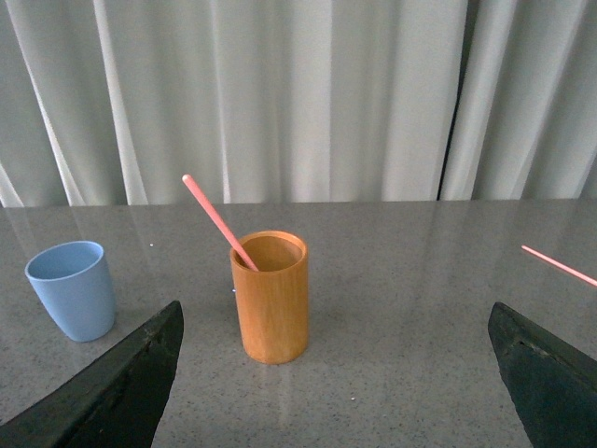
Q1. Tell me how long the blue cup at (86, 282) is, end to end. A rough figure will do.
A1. ~5 inches

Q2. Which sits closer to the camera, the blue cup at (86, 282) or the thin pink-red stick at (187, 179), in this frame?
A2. The thin pink-red stick

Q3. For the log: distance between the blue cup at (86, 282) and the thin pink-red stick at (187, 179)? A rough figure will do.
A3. ~8 inches

